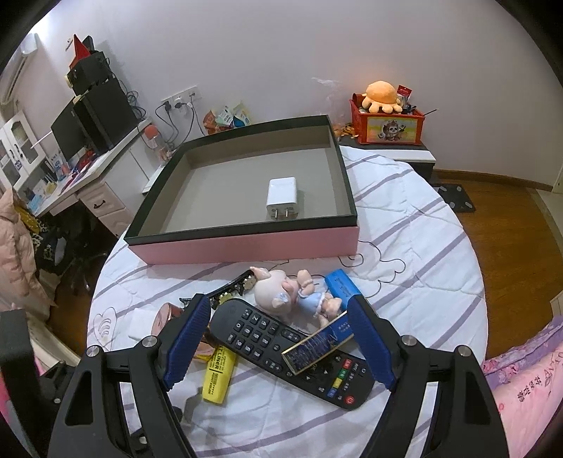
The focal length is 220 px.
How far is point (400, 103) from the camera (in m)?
0.75
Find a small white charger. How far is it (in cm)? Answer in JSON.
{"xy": [281, 197], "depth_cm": 25.8}
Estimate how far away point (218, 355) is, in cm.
17.6
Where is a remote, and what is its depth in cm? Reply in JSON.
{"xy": [281, 341], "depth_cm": 16.5}
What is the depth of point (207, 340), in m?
0.18
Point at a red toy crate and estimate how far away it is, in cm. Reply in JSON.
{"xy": [386, 123], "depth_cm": 76.4}
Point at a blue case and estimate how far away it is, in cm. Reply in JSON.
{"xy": [343, 285], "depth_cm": 19.2}
